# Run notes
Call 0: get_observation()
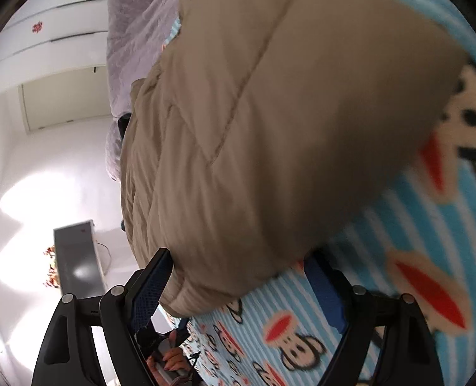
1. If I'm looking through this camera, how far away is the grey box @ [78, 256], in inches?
42.6
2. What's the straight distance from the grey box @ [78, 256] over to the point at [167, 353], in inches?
54.5
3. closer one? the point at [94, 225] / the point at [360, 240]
point at [360, 240]
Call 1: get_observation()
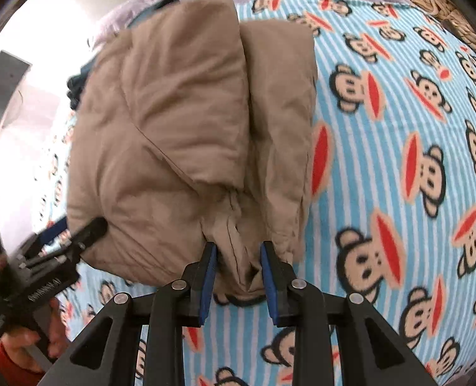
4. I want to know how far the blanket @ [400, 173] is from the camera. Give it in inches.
5.5
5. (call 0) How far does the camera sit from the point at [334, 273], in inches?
3.1
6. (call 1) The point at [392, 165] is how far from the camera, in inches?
5.7
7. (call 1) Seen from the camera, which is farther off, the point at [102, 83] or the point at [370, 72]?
point at [370, 72]
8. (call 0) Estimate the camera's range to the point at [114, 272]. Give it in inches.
47.5
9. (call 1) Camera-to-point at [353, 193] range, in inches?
6.1
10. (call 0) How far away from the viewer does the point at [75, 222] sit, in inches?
48.6
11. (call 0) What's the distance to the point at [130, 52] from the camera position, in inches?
21.2
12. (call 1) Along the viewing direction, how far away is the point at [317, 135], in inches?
7.1
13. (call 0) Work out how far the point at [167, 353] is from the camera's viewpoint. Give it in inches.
10.6
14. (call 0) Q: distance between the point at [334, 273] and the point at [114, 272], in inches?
63.6
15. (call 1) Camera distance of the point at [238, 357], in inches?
5.9
